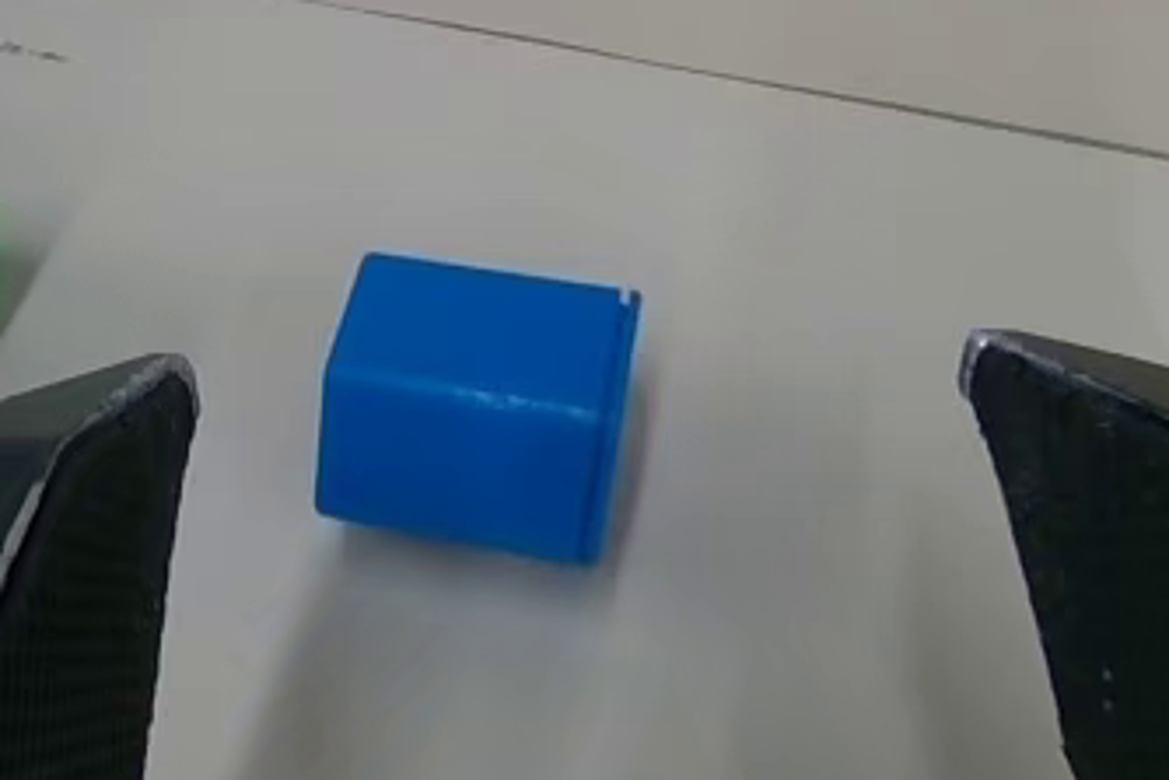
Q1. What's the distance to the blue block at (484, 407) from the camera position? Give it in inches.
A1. Estimated at 5.2 inches.

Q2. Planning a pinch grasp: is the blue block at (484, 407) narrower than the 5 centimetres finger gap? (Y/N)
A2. Y.

